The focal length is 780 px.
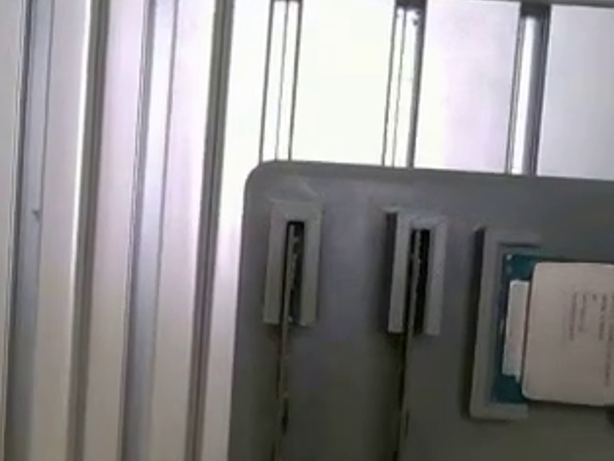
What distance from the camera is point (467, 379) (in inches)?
9.64

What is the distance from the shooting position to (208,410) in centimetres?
25.1

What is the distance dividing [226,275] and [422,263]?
2.55 inches

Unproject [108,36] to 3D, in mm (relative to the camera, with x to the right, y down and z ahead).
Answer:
(-65, -64, 257)

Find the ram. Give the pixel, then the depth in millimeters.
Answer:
(283, 428), 241 millimeters

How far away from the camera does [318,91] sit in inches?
10.12

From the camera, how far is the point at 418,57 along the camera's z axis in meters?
0.26

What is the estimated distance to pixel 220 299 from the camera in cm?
25.3

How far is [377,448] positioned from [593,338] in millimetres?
74

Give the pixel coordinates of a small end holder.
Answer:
[293, 265]

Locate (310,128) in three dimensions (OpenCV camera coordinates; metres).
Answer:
(0.001, -0.033, 0.256)

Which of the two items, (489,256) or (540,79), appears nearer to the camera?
(489,256)

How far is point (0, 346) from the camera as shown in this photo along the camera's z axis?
250 millimetres

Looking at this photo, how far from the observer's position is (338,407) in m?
0.24

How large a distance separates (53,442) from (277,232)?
10.6 centimetres

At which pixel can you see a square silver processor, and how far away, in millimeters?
[587,334], 234 millimeters

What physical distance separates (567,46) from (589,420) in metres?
0.12

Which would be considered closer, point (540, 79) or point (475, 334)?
point (475, 334)

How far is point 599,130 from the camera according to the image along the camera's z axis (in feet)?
0.85
